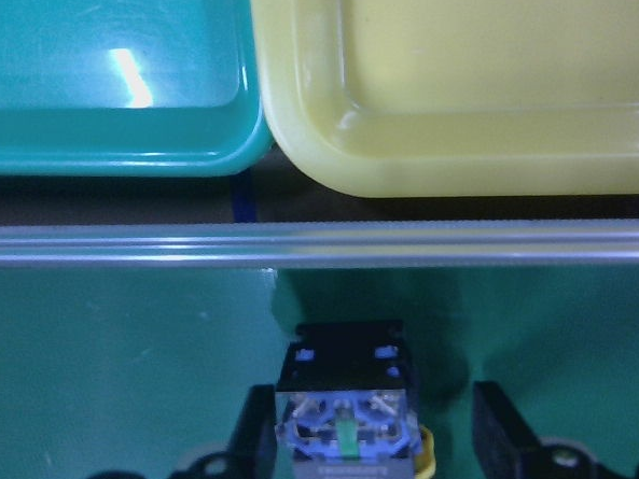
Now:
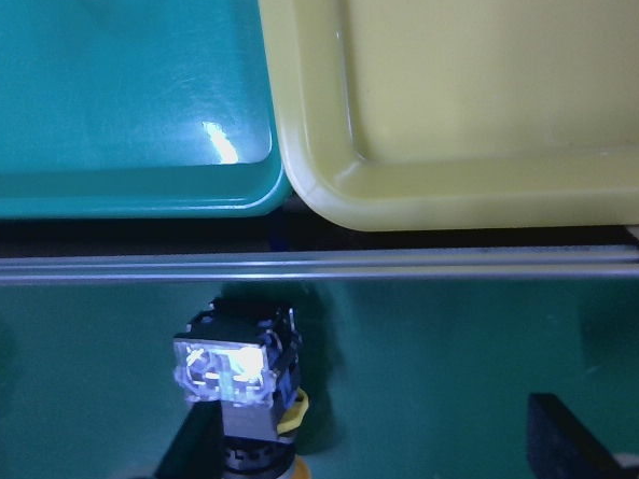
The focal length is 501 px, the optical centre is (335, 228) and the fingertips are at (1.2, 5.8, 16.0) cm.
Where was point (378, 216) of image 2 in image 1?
[382, 180]
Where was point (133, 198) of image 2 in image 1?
[53, 149]
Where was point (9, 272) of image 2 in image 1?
out of view
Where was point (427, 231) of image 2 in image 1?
[437, 198]
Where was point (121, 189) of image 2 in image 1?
[35, 137]
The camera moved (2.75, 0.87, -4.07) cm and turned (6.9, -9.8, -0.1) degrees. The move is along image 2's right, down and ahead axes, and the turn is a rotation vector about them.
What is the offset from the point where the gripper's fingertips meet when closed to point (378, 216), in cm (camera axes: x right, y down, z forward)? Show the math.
Match in image 1: (382, 180)
Lens distortion: small
Without the rotation = (382, 180) rotated by (-6.9, 9.8, 0.1) degrees = (470, 240)
Disparity in x = 470 - 378 = 92 px
Pixels from centre = 470 - 335 = 135 px
Depth = (focal length × move right - pixels from centre × move ahead) / disparity = (501 × 2.75 - 135 × (-4.07)) / 92 = (1377.75 - (-549.45)) / 92 = 1927.2 / 92 = 20.9 cm
Right of the camera = (x - centre x) × depth / focal length = (378 - 335) × 20.9 / 501 = 1.8 cm
Down from the camera = (y - centre y) × depth / focal length = (216 - 228) × 20.9 / 501 = -0.5 cm
From the fingertips = (right, down, depth) - fingertips = (1.8, -0.5, 20.9) - (1.2, 5.8, 16.0) = (0.6, -6.3, 4.9) cm
Is that point where the fingertips would close? no
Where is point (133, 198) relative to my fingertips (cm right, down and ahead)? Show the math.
Match in image 1: (53, 149)
Lens distortion: small
Without the rotation = (53, 149) rotated by (-6.9, 9.8, 0.1) degrees = (159, 213)
Disparity in x = 159 - 133 = 26 px
Pixels from centre = 159 - 335 = -176 px
Depth = (focal length × move right - pixels from centre × move ahead) / disparity = (501 × 2.75 - (-176) × (-4.07)) / 26 = (1377.75 - 716.32) / 26 = 661.43 / 26 = 25.4 cm
Right of the camera = (x - centre x) × depth / focal length = (133 - 335) × 25.4 / 501 = -10.2 cm
Down from the camera = (y - centre y) × depth / focal length = (198 - 228) × 25.4 / 501 = -1.5 cm
From the fingertips = (right, down, depth) - fingertips = (-10.2, -1.5, 25.4) - (1.2, 5.8, 16.0) = (-11.4, -7.3, 9.4) cm
Is that point where the fingertips would close? no
